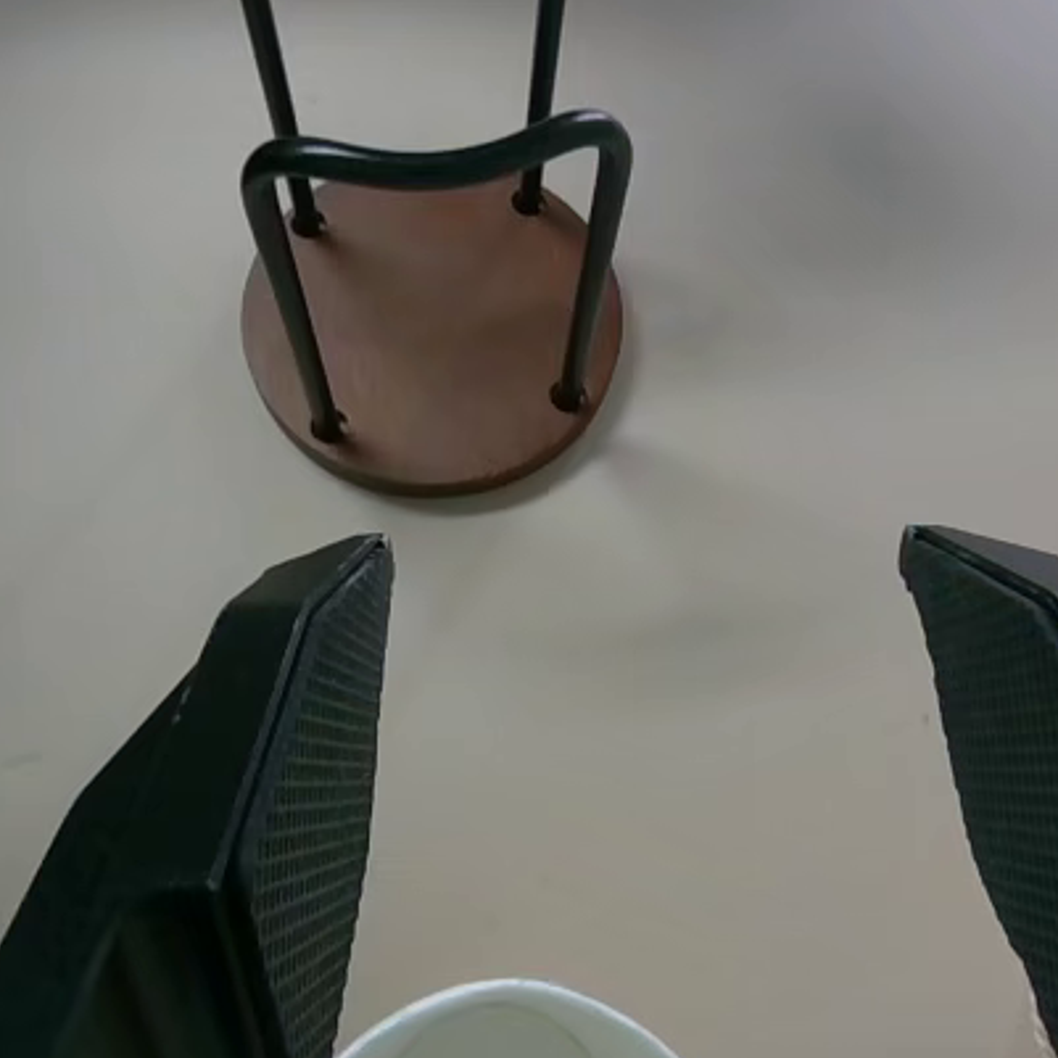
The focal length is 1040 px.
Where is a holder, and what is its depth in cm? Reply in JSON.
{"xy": [410, 280], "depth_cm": 29.3}
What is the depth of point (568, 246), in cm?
30.3
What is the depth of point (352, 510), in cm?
27.1
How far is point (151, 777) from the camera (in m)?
0.066
